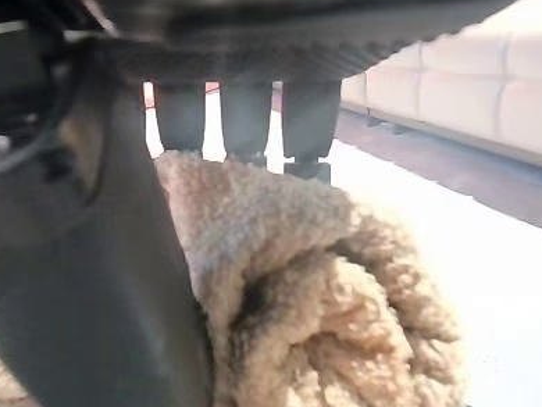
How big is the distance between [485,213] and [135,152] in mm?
950

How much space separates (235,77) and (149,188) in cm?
2.7

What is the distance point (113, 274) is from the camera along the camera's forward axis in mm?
60

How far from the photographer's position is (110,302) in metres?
0.062

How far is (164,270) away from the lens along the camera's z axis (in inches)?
2.69

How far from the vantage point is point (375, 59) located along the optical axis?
0.074 meters

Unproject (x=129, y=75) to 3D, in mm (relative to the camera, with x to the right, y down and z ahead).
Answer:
(-22, -20, 63)

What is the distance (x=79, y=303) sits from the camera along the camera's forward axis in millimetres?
60

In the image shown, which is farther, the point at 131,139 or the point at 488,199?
the point at 488,199

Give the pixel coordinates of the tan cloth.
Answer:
(317, 338)

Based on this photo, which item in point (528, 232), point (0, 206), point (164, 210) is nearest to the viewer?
point (0, 206)

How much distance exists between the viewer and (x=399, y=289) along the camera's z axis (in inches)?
3.21

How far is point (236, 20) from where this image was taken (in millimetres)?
56

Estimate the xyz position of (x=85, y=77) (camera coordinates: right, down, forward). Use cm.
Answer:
(-2.4, -1.7, 5.2)

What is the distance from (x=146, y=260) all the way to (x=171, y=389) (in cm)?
2.4

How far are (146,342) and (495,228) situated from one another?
89.6cm

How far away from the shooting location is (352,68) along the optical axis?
0.254 ft

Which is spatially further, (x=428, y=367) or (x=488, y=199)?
(x=488, y=199)
